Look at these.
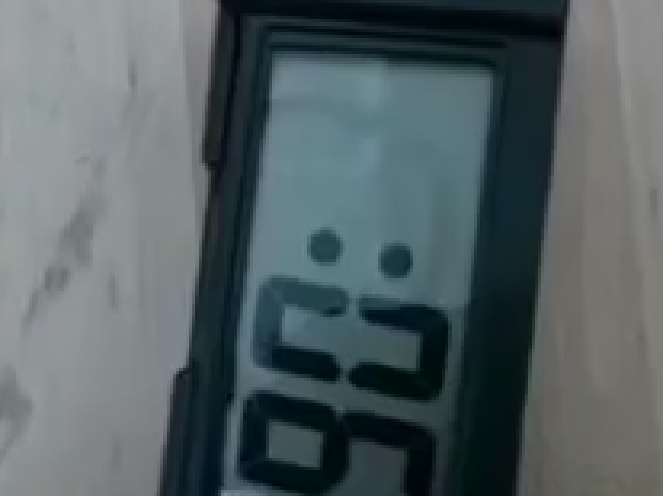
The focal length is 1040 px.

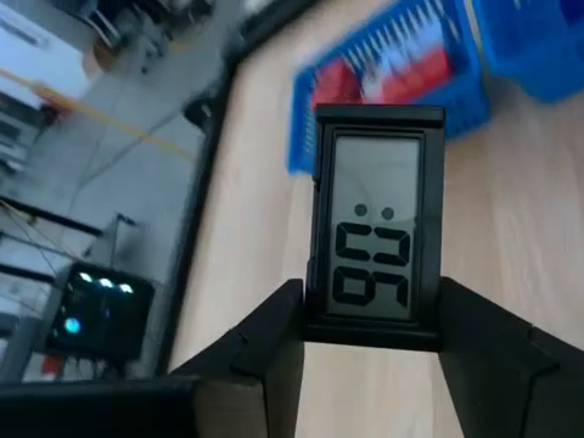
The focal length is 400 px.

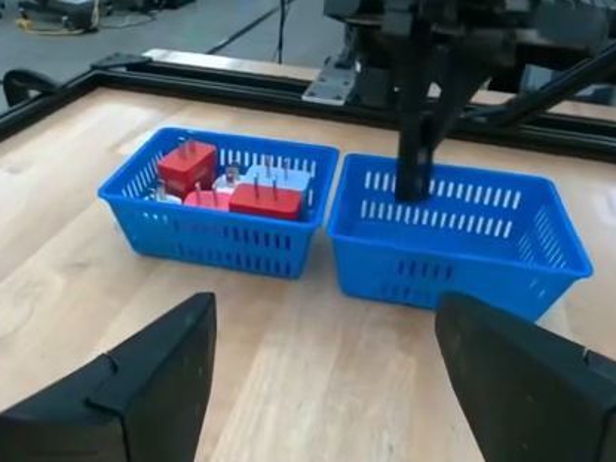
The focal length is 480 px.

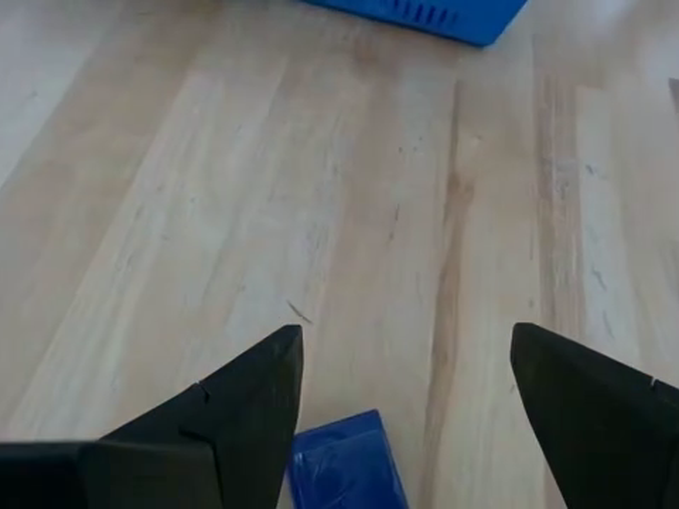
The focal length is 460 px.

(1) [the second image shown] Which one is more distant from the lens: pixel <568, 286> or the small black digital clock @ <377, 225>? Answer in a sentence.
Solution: Comparing how far pixel <568, 286> and the small black digital clock @ <377, 225> are from the camera, the farther is pixel <568, 286>.
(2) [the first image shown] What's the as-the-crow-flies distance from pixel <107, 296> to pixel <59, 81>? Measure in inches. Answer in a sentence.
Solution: The distance of pixel <107, 296> from pixel <59, 81> is about 0.9 inches.
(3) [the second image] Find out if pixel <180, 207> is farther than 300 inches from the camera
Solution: no
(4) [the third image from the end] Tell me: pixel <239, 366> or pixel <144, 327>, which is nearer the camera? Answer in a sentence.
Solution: Of pixel <239, 366> and pixel <144, 327>, the shallower in depth is pixel <239, 366>.
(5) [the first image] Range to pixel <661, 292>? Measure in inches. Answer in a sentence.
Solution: The camera's distance to pixel <661, 292> comes out to 3.9 inches.
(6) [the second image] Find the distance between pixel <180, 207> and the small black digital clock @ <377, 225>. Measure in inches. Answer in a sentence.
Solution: The actual distance between pixel <180, 207> and the small black digital clock @ <377, 225> is close to 103.2 inches.
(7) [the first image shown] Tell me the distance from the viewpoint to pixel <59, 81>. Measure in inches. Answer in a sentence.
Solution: Pixel <59, 81> appears at a camera distance of 4.1 inches.
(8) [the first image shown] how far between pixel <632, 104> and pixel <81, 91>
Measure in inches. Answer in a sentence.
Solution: The vector from pixel <632, 104> to pixel <81, 91> has a length of 2.1 inches.
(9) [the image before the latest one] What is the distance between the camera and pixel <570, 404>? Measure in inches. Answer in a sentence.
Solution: Measured from the camera, pixel <570, 404> is 2.6 inches away.
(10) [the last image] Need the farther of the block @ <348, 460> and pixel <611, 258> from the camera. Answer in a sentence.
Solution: Checking the block @ <348, 460> against pixel <611, 258>, the farther from the camera turns out to be pixel <611, 258>.
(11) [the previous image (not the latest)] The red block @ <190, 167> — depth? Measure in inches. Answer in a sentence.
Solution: The depth at the red block @ <190, 167> is 13.7 inches.
